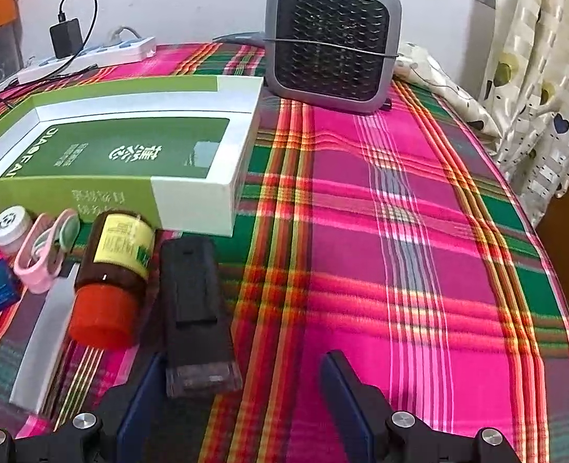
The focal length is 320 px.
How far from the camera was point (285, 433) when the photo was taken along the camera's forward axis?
0.099 meters

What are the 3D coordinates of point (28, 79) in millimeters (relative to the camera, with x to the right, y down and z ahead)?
(-420, -286, 379)

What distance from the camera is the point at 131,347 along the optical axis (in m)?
0.115

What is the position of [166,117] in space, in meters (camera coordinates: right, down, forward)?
(-0.096, -0.100, 0.250)

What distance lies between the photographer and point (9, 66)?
0.461m

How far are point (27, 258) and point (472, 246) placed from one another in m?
0.255

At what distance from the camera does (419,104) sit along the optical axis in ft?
1.155

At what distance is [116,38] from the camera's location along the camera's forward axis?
404 millimetres

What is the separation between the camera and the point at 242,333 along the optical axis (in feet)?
0.413

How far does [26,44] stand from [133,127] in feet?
2.111

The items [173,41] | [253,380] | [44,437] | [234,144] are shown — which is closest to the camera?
[44,437]

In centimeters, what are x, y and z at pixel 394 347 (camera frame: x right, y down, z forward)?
(4.9, 4.8, 12.8)

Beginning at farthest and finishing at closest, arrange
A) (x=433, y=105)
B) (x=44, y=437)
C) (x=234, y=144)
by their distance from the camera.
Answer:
(x=433, y=105) > (x=234, y=144) > (x=44, y=437)

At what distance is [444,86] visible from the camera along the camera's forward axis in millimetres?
396

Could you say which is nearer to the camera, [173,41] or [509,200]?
[509,200]

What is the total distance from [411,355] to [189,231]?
0.404ft

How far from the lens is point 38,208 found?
15.2 centimetres

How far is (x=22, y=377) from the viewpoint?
87 millimetres

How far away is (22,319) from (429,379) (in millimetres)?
192

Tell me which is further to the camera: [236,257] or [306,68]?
[306,68]

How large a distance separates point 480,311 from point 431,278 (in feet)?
0.112

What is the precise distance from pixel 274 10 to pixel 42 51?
0.652 meters

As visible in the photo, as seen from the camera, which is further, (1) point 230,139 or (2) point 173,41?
(2) point 173,41
